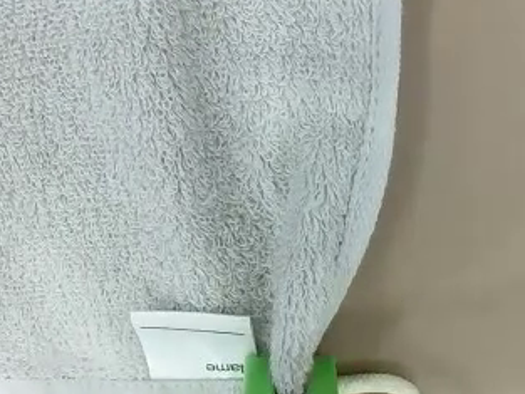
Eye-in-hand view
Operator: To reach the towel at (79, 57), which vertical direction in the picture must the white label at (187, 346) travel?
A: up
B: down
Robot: A: up
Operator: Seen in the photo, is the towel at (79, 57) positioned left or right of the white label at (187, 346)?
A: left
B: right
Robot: A: left
